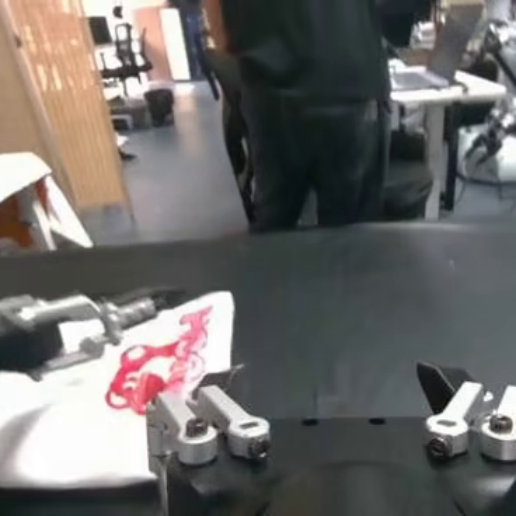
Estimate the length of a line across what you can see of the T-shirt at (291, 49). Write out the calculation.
Actual size ≈ 33.4 cm
Edges: (232, 49), (382, 49)
Size in the image = 382 − 232 = 150 px
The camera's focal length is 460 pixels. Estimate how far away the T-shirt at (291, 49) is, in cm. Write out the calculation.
Distance from the camera = focal length × actual size / size in the image = 460 × 33.4 / 150 = 102.4 cm
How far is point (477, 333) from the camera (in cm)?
46.8
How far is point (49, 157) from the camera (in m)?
2.122
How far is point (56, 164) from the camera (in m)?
2.145
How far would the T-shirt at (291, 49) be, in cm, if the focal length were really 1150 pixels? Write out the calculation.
Distance from the camera = focal length × actual size / size in the image = 1150 × 33.4 / 150 = 256.1 cm
